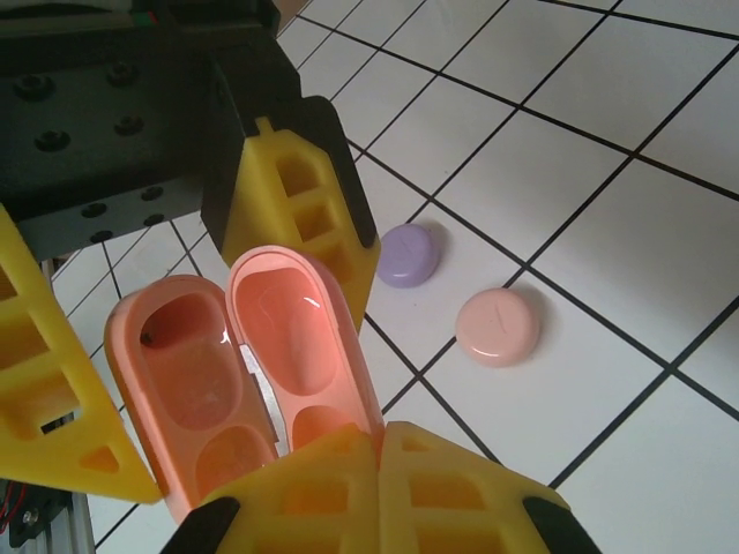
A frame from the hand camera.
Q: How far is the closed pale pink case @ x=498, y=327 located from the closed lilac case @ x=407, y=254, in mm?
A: Around 88 mm, point to point.
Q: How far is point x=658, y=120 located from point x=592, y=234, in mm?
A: Around 91 mm, point to point.
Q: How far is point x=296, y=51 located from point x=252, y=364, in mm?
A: Around 572 mm, point to point.
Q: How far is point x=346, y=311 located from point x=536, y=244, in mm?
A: Around 246 mm, point to point.
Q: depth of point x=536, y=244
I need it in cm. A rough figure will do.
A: It's roughly 30 cm from the lens.
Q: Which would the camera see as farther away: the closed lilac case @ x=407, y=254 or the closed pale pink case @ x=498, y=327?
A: The farther one is the closed lilac case.
